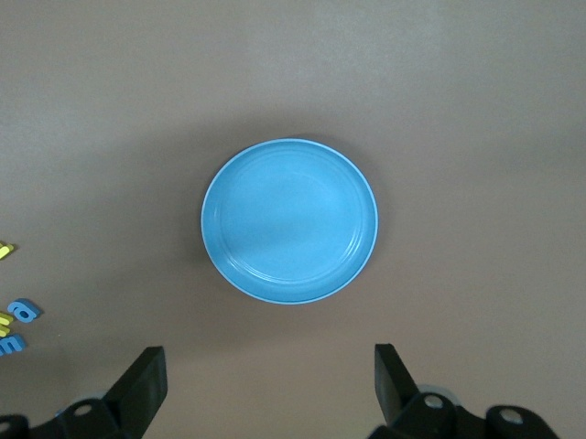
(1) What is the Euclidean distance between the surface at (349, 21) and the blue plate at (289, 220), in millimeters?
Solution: Roughly 217 mm
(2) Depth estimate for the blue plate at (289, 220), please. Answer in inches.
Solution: Roughly 16.3 in
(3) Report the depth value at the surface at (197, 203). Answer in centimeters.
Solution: Roughly 41.1 cm
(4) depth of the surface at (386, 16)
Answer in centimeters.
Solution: Roughly 34.7 cm
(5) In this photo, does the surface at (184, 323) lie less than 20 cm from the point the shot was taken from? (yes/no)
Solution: No
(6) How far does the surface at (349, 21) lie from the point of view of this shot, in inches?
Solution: Roughly 13.7 in
